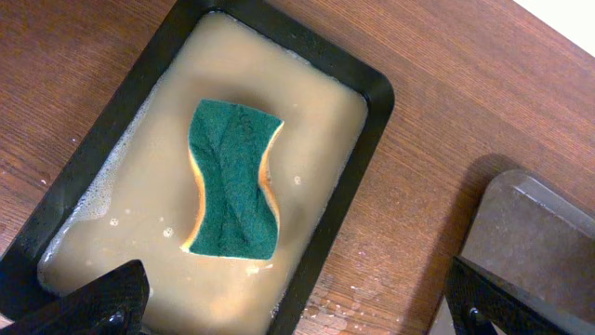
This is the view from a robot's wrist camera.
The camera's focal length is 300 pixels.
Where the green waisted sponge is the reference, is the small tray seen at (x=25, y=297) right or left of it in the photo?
left

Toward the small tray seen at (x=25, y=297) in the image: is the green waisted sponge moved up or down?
down

